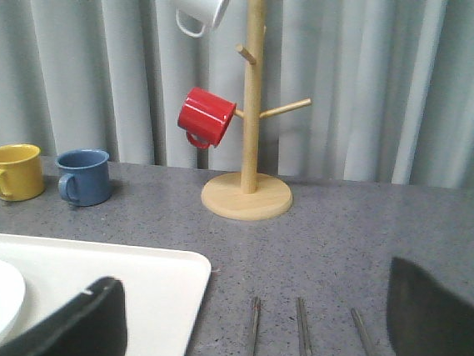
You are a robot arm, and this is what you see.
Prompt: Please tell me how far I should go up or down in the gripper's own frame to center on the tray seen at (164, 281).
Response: down 19.6 cm

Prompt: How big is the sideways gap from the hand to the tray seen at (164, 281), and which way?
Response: left 10.7 cm

